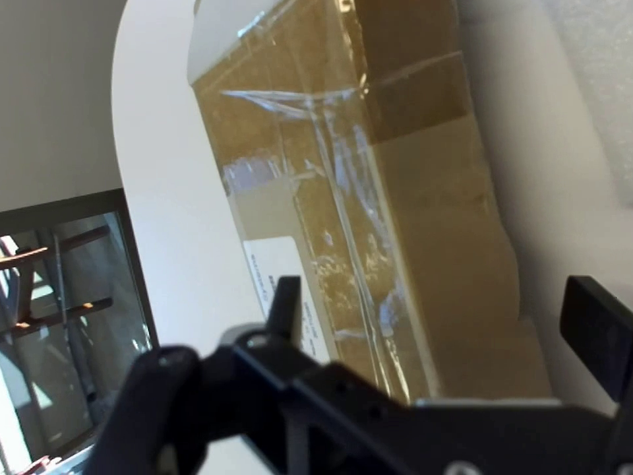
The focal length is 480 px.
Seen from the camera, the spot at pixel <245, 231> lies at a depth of 239 mm.
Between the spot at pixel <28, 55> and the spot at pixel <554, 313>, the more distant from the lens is the spot at pixel <28, 55>.
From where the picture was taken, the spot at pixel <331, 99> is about 156 mm away.
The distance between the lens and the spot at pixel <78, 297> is 3615 mm.
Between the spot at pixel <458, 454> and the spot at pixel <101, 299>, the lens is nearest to the spot at pixel <458, 454>.
